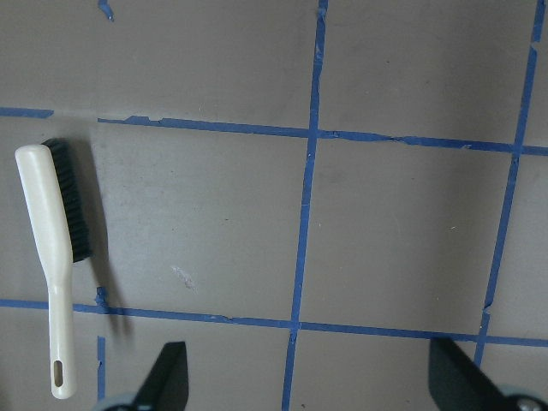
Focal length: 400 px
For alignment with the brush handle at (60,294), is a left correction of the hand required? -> Yep.
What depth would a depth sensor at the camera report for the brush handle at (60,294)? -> 43.7cm.
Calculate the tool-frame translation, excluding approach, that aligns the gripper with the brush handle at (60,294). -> Left by 25.0cm, then down by 7.1cm.
